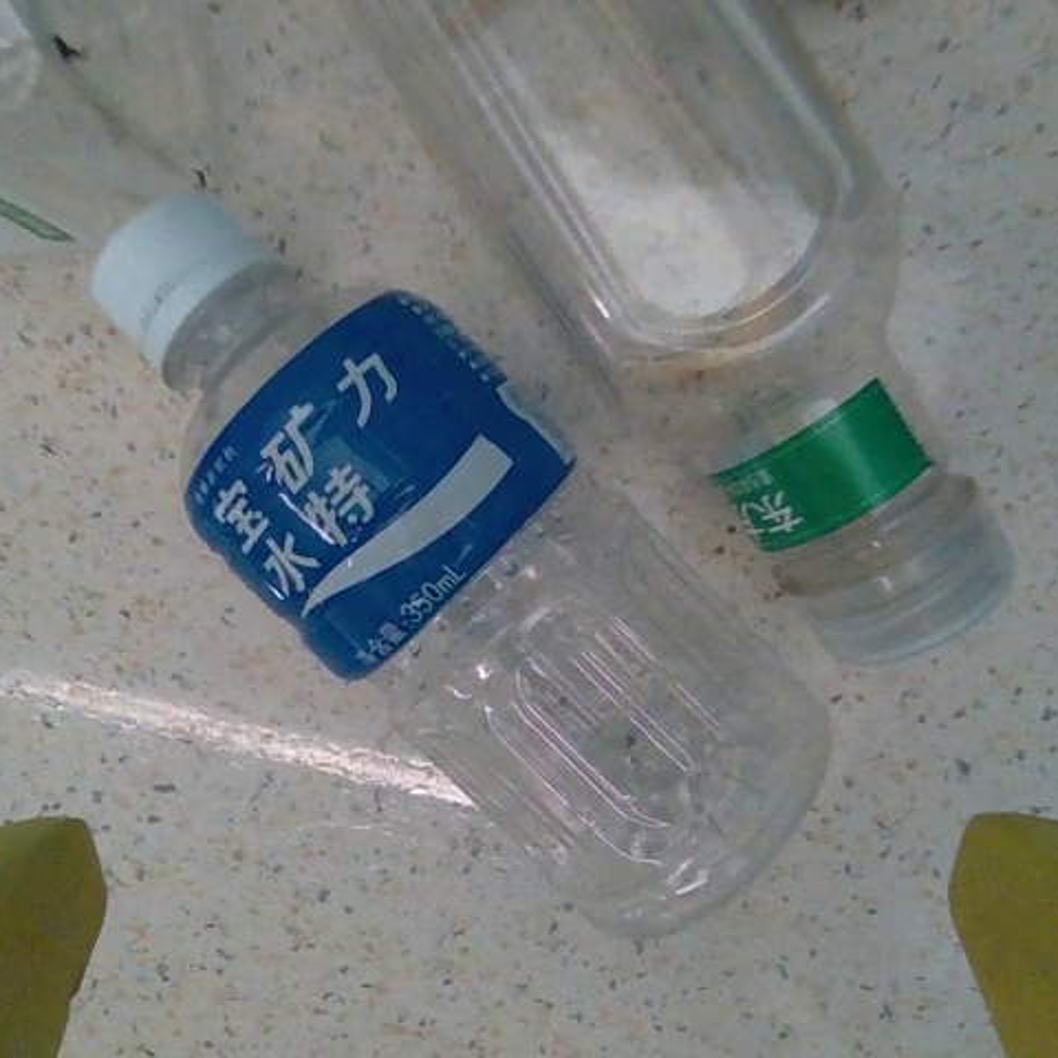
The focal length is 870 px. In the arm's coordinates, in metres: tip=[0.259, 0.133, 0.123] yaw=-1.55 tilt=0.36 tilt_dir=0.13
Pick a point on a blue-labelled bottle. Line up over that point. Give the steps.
Blue-labelled bottle: at (461, 618)
Where the gripper would land: (534, 712)
Error right in the image: about -0.012 m
Error up in the image: about 0.016 m
Image right, in the arm's axes = (cos(yaw), sin(yaw)) = (cos(-1.55), sin(-1.55)) = (0.021, -1.000)
Image up, in the arm's axes = (-sin(yaw), cos(yaw)) = (1.000, 0.021)
Move = error right * image right + error up * image up = -0.012 * (0.021, -1.000) + 0.016 * (1.000, 0.021) = (0.016, 0.012) m
Goal = tip + move = (0.259, 0.133) + (0.016, 0.012) = (0.275, 0.145) m
Distance to move = sqrt(0.016^2 + 0.012^2) = 0.02000 m
Lined up before moving (within 0.02 m)? 0.02000 >= 0.02, so no
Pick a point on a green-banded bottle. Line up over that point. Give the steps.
Green-banded bottle: at (684, 223)
Where the gripper would land: (534, 712)
Error right in the image: about 0.025 m
Error up in the image: about 0.080 m
Image right, in the arm's axes = (cos(yaw), sin(yaw)) = (cos(-1.55), sin(-1.55)) = (0.021, -1.000)
Image up, in the arm's axes = (-sin(yaw), cos(yaw)) = (1.000, 0.021)
Move = error right * image right + error up * image up = 0.025 * (0.021, -1.000) + 0.080 * (1.000, 0.021) = (0.081, -0.023) m
Goal = tip + move = (0.259, 0.133) + (0.081, -0.023) = (0.340, 0.110) m
Distance to move = sqrt(0.081^2 + (-0.023)^2) = 0.084 m
Lined up before moving (within 0.02 m)? 0.084 >= 0.02, so no
